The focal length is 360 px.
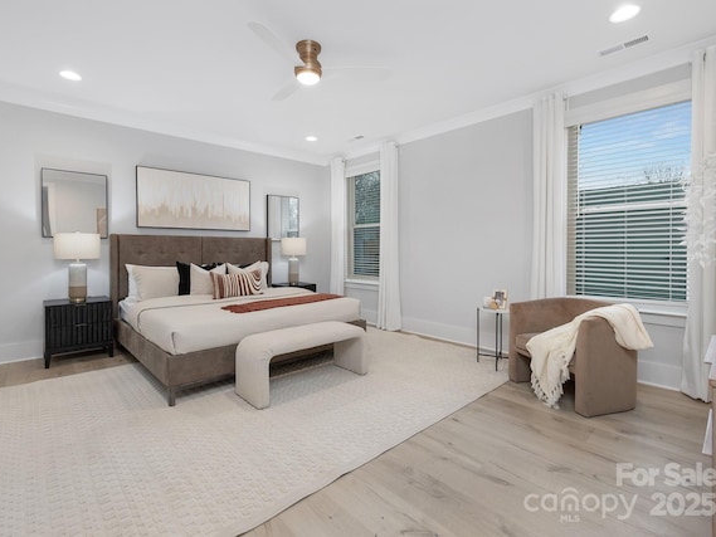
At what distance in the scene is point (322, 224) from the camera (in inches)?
252

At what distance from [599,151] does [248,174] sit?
4416 millimetres

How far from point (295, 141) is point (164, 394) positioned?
3915 millimetres

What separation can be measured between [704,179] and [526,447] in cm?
199

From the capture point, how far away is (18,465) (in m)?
1.91

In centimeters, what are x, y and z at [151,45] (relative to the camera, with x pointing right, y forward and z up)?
(-164, 278, 177)

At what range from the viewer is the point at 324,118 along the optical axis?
4454mm

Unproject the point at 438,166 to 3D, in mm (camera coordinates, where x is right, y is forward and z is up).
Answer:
(1057, 4810, 1351)

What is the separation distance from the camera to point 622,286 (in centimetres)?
354

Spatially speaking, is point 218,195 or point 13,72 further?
point 218,195

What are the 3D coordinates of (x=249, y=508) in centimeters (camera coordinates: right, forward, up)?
(-51, 166, -112)

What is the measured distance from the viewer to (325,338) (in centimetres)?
309

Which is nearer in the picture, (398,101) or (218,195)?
(398,101)

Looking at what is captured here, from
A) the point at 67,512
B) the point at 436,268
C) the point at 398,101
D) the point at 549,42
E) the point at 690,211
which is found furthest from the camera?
the point at 436,268

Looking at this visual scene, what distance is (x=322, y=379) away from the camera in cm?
334

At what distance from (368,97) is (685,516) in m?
3.92

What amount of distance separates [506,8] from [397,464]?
9.87 feet

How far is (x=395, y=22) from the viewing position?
259 centimetres

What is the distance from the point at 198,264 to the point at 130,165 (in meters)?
1.46

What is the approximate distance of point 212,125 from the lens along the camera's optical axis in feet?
15.2

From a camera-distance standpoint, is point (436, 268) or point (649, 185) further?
point (436, 268)

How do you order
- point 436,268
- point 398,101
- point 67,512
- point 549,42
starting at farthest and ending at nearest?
point 436,268 → point 398,101 → point 549,42 → point 67,512

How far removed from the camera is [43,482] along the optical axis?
1.78m
